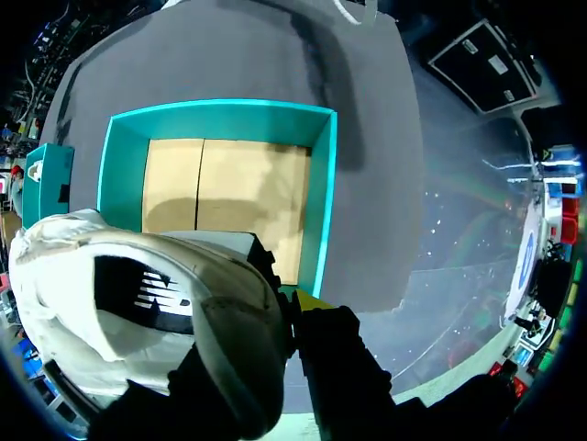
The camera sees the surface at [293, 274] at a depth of 37.7 centimetres.
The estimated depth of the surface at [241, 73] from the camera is 33.5 centimetres.
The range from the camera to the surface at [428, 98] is 103.8 centimetres.
